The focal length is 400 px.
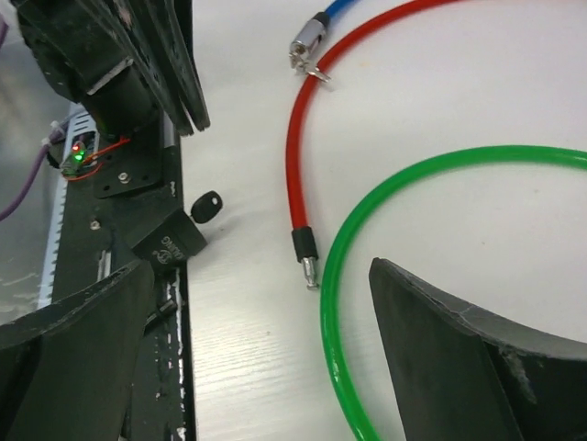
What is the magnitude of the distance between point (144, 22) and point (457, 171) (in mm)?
285

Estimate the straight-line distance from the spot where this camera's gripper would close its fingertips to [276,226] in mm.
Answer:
184

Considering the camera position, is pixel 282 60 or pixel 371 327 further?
pixel 282 60

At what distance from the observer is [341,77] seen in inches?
16.32

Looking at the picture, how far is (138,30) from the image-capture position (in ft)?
0.380

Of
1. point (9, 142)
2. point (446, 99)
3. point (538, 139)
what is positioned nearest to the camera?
point (538, 139)

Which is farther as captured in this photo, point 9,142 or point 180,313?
point 9,142

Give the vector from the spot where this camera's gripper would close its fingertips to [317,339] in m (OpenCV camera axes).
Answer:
(0.029, 0.066, 0.131)

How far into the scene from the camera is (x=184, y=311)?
30.6 centimetres

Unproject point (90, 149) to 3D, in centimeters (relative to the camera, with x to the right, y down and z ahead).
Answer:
(-22.0, -7.7, 41.2)

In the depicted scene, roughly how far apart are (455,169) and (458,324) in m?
0.275

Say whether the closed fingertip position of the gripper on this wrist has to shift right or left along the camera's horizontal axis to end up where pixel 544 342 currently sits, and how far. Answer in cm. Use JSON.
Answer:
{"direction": "right", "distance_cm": 5.9}

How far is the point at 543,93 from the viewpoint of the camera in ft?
1.197

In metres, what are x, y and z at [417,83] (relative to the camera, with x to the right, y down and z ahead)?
(0.120, -0.133, 0.395)

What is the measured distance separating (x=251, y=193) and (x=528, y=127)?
24.2cm

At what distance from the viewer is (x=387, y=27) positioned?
0.446 m

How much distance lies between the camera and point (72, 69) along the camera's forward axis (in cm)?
31.2

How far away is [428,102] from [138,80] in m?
0.279

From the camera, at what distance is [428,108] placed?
1.230 feet

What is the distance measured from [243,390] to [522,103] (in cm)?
33.6

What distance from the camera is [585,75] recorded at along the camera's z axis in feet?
1.207

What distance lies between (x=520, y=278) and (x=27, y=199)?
447 millimetres

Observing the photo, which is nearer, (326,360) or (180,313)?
(326,360)

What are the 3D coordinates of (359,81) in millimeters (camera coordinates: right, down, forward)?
(66, -141, 408)

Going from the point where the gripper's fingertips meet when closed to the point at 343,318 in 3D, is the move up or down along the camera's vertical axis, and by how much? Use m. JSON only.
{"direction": "down", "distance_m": 0.052}

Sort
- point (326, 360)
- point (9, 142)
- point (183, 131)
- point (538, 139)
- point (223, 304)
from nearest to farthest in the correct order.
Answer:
point (183, 131)
point (326, 360)
point (223, 304)
point (538, 139)
point (9, 142)

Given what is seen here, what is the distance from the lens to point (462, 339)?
83 mm
